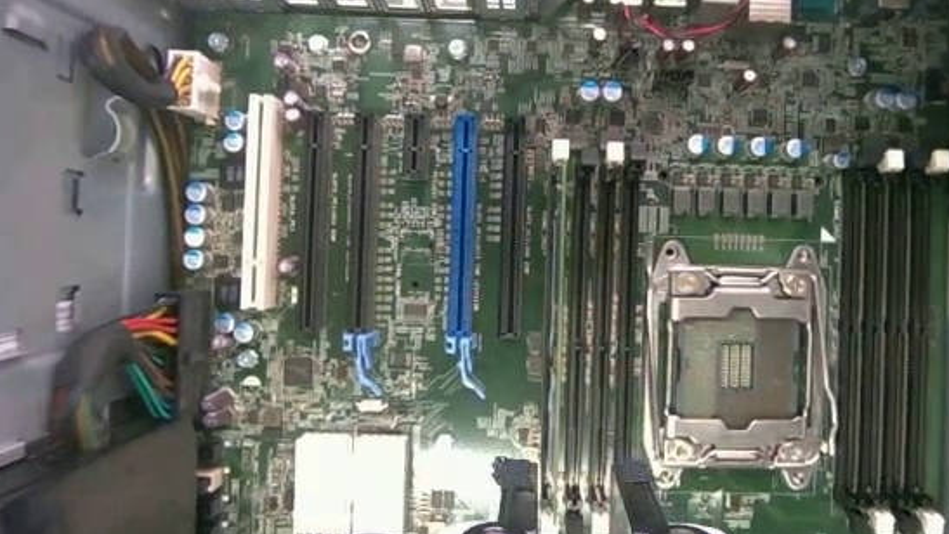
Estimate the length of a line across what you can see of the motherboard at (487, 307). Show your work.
Real size ~ 30.3 cm
Opposite edges: (219, 315), (942, 296)
Size in pixels = sqrt((942 - 219)**2 + (315 - 296)**2) = 723 px
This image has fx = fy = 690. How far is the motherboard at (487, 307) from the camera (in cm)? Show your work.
Depth = focal length * real size / size in pixels = 690 * 30.3 / 723 = 28.9 cm
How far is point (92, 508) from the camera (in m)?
0.197
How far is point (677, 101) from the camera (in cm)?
29.0
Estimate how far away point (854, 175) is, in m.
0.286
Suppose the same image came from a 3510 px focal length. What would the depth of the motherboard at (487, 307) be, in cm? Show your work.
Depth = focal length * real size / size in pixels = 3510 * 30.3 / 723 = 147.1 cm
